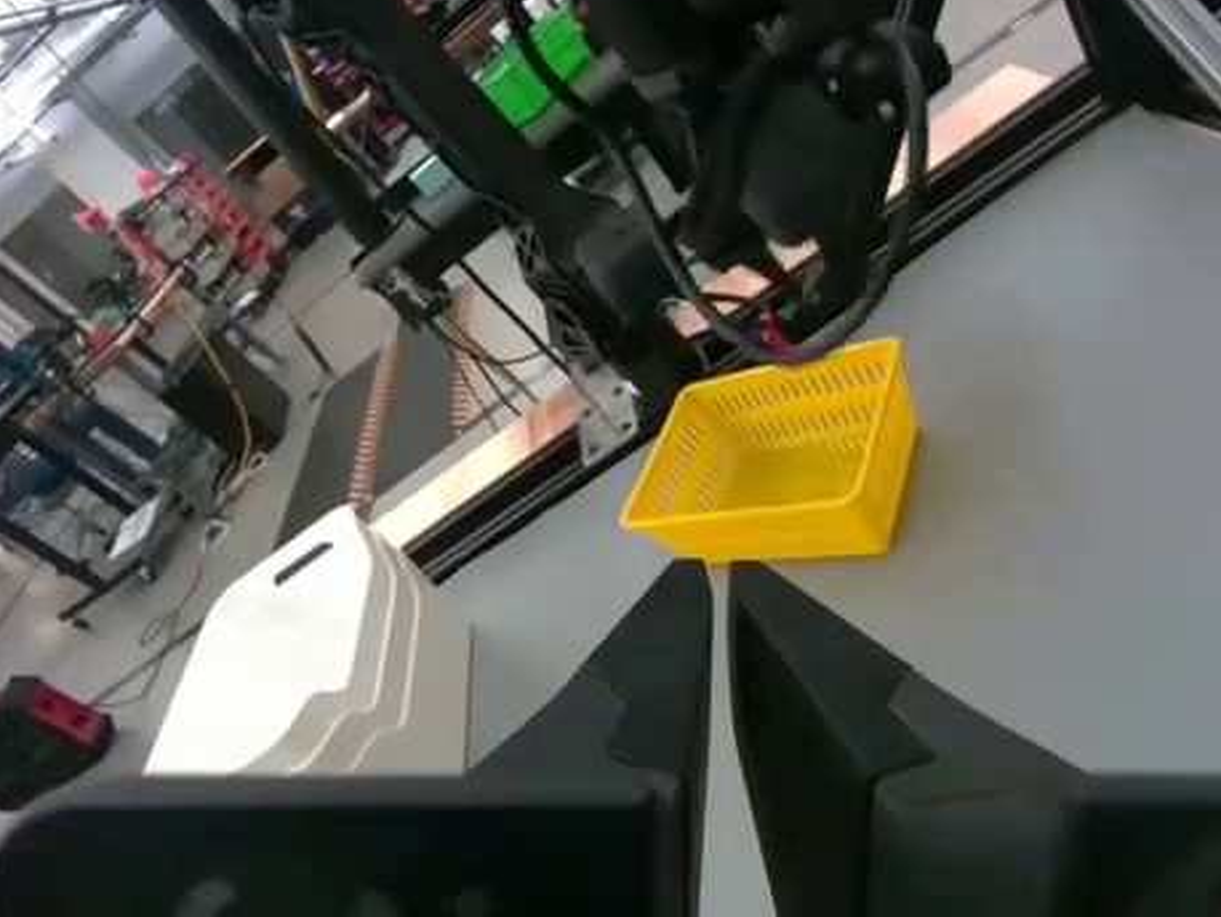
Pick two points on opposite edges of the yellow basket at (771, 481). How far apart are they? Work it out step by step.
True size ≈ 15.4 cm
Opposite edges: (651, 457), (912, 445)
Apparent size = sqrt((912 - 651)^2 + (457 - 445)^2) = 261 px
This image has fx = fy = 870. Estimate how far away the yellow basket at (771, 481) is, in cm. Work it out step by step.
Depth = focal length * true size / apparent size = 870 * 15.4 / 261 = 51.3 cm
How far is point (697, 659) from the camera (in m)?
0.076
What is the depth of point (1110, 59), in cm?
55.5
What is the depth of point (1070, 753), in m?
0.310
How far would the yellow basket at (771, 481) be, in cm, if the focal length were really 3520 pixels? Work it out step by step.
Depth = focal length * true size / apparent size = 3520 * 15.4 / 261 = 207.7 cm
